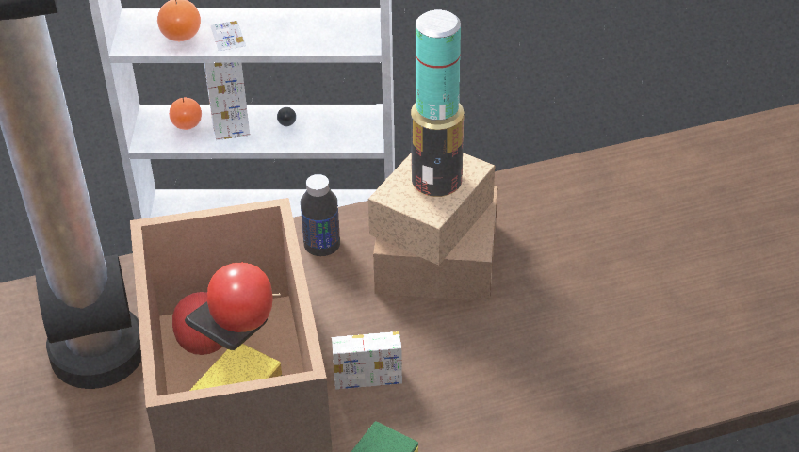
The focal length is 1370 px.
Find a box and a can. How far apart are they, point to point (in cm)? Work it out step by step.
Box: pixel (366, 360), depth ≈ 170.0 cm
Can: pixel (437, 64), depth ≈ 162.8 cm
Gap in the image plane ≈ 36.8 cm
Depth gap = 170.0 - 162.8 = 7.2 cm
Straight-line distance = sqrt(gap in the image plane^2 + depth gap^2) = sqrt(36.8^2 + 7.2^2) = 37.5 cm
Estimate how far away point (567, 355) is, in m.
1.769
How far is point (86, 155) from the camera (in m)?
3.154
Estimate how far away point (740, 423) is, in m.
1.703
